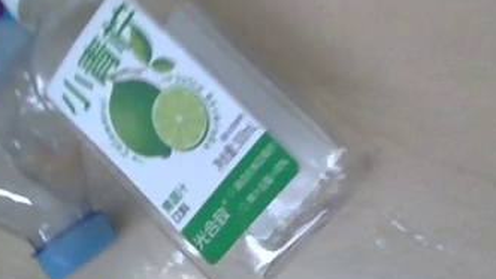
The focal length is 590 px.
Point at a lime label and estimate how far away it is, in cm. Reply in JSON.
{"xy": [172, 130], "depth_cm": 20.8}
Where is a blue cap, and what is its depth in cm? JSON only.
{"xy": [77, 246], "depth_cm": 24.2}
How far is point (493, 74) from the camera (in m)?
0.22
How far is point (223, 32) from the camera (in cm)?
24.4
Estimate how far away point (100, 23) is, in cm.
21.2
